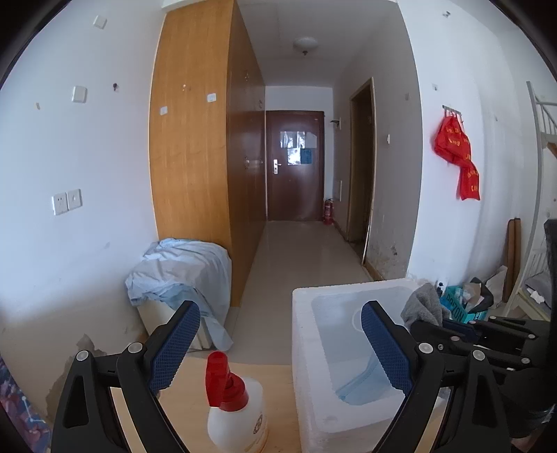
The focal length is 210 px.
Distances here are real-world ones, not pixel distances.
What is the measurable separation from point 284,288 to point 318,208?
2.307 metres

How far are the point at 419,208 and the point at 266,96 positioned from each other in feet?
10.751

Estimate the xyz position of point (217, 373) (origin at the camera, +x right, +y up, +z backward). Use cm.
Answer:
(-3.8, -8.0, -11.0)

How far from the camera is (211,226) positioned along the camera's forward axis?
1406mm

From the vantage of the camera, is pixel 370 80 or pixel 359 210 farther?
pixel 359 210

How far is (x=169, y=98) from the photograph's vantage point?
1075 mm

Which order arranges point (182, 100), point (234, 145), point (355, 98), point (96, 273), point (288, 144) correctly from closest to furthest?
point (96, 273) → point (182, 100) → point (234, 145) → point (355, 98) → point (288, 144)

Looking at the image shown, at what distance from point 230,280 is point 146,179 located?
3.039 feet

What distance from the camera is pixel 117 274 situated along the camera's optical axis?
37.87 inches

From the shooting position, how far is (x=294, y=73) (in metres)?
2.553

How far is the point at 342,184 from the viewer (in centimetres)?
305.3

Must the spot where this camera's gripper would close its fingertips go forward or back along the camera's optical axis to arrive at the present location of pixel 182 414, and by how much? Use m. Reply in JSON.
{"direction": "forward", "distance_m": 0.083}

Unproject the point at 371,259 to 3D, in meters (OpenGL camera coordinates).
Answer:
(0.938, -0.169, -2.036)

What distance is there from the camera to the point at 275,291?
1836 mm

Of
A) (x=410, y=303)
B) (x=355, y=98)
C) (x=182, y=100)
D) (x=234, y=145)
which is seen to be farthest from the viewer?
(x=355, y=98)

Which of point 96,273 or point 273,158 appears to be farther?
point 273,158

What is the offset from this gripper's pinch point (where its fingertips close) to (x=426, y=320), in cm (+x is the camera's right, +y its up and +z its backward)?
(11.9, -2.8, -0.6)

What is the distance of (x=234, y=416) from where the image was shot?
0.120m

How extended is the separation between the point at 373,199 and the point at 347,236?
96.9 centimetres

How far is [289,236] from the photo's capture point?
3.160 metres

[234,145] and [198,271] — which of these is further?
[234,145]

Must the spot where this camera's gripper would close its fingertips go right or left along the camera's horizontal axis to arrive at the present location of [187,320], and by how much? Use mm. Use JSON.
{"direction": "left", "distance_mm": 47}

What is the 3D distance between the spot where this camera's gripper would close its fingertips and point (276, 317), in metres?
1.474

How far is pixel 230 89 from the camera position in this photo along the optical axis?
1178 mm

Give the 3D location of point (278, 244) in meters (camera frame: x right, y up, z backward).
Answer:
(-0.018, -0.022, -2.891)

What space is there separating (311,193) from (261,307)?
8.657 ft

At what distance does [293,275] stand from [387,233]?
979 mm
